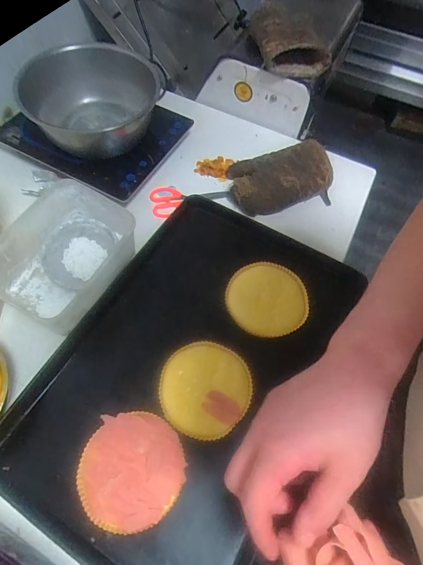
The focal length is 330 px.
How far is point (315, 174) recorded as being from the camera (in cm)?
73.7

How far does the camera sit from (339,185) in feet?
2.54

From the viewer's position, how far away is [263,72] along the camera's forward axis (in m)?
0.76

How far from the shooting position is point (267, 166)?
0.73 meters

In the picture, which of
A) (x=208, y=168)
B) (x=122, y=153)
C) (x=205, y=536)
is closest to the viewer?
(x=205, y=536)

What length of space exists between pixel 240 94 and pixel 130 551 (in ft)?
3.04

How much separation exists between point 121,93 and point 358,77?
1.65 m

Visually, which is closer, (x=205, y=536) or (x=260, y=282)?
(x=205, y=536)

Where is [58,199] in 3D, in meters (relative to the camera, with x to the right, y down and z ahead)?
(-0.276, -0.150, 0.604)

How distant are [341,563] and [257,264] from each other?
45.8cm

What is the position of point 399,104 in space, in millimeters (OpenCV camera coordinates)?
(1164, -1103, 2075)

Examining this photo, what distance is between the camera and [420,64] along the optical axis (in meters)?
1.85

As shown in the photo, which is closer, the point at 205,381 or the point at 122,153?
the point at 205,381

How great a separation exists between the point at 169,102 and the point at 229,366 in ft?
2.24

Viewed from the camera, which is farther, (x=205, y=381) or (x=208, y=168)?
(x=208, y=168)

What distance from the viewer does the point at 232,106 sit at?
0.86 metres

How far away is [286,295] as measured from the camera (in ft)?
2.00

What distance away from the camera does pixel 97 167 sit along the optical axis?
0.69 meters

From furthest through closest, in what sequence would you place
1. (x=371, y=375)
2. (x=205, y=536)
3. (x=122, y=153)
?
(x=122, y=153), (x=205, y=536), (x=371, y=375)

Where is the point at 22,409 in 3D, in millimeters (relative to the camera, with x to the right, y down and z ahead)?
(-300, 202, 532)

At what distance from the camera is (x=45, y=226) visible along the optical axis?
58.8 cm

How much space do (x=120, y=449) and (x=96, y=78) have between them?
2.393ft

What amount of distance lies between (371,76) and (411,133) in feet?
1.93
